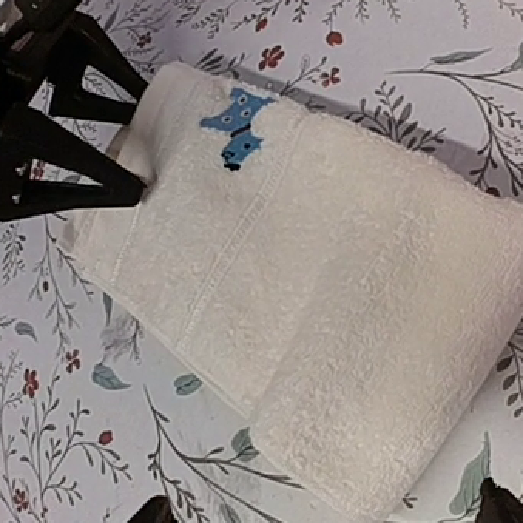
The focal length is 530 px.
Query: Looking at this image, if the gripper moves 7 cm forward, will the fingertips travel beyond the towel at x=327, y=273? (yes/no)
Result: no
Query: Is the towel at x=327, y=273 aligned with the gripper's pointing axis to within 2 cm? (yes/no)
Result: yes
